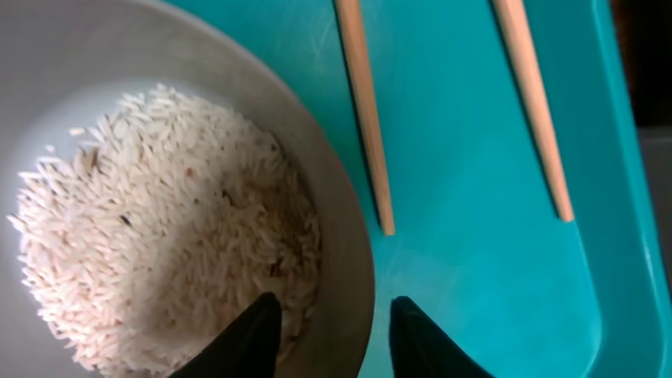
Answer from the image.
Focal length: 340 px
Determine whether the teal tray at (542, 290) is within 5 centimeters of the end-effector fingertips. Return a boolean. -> False
